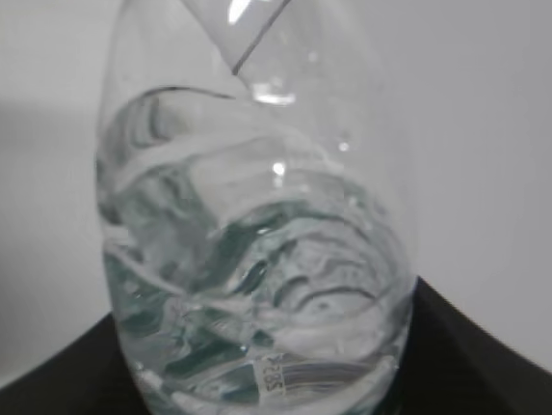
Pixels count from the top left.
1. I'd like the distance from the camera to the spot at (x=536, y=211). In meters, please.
It's about 0.362 meters away.
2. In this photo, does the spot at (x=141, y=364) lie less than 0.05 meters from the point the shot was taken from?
No.
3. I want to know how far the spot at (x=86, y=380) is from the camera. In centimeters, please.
7.4 centimeters, roughly.
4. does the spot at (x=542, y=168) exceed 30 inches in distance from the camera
No.
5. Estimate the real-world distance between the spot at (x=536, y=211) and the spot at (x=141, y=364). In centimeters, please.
roughly 35.2 centimeters
